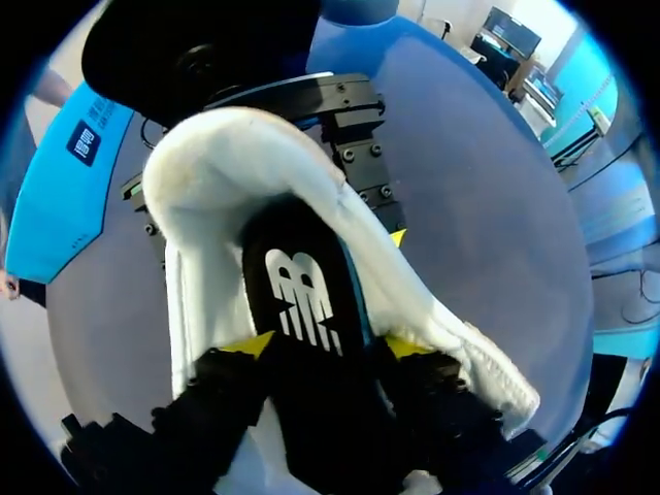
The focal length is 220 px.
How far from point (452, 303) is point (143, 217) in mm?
284

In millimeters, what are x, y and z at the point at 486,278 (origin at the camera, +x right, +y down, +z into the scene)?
(130, 22, 145)

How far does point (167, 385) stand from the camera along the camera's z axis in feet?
0.404

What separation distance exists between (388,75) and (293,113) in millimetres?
228

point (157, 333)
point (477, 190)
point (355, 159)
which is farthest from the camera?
point (477, 190)

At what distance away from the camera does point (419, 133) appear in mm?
175

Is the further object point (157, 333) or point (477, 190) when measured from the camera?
point (477, 190)

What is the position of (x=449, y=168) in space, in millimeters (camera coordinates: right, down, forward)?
(110, -77, 167)

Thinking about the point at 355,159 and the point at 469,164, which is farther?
the point at 469,164

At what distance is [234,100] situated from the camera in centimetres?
6.6

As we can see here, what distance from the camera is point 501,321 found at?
13.7 cm

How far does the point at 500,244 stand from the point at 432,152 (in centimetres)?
10.6

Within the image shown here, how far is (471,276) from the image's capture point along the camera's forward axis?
14.6cm

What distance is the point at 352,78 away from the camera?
0.071 m

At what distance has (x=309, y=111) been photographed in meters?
0.072

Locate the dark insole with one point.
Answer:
[304,279]

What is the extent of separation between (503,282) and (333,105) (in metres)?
0.187

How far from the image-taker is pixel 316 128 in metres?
0.174
